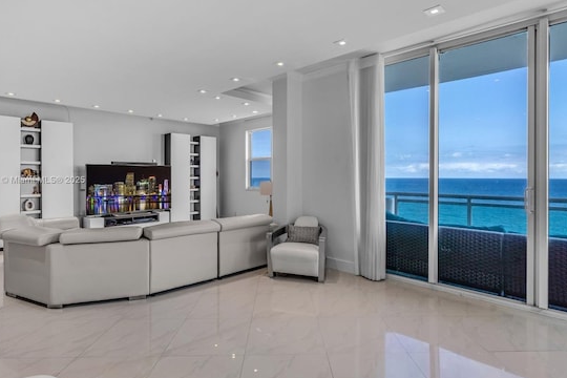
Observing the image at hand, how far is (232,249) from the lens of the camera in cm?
466

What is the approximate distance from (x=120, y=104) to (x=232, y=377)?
5879 mm

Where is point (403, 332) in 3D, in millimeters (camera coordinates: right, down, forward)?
(1070, 1271, 2987)

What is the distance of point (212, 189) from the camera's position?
9.19 m

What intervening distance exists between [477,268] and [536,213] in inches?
36.5

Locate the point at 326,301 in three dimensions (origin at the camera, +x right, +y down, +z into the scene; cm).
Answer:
(48, 125, 375)

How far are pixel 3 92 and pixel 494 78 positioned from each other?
7419 millimetres

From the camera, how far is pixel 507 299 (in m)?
3.59

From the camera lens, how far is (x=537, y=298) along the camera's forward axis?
339 centimetres

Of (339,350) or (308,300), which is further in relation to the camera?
(308,300)

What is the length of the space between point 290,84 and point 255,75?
0.71 meters

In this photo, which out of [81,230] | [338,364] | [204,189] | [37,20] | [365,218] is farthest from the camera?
[204,189]

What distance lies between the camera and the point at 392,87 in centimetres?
459

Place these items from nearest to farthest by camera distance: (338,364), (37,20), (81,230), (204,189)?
1. (338,364)
2. (37,20)
3. (81,230)
4. (204,189)

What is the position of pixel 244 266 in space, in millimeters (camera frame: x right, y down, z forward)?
(-563, 1101, 4818)

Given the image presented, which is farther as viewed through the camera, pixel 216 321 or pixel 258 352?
pixel 216 321

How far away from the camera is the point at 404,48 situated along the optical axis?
14.1ft

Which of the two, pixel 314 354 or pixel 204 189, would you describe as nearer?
pixel 314 354

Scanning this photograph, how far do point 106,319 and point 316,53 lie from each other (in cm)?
362

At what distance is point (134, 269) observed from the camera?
381cm

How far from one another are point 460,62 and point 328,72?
181 cm

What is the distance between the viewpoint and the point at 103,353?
2.65m

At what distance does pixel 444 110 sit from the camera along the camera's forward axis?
13.4 ft
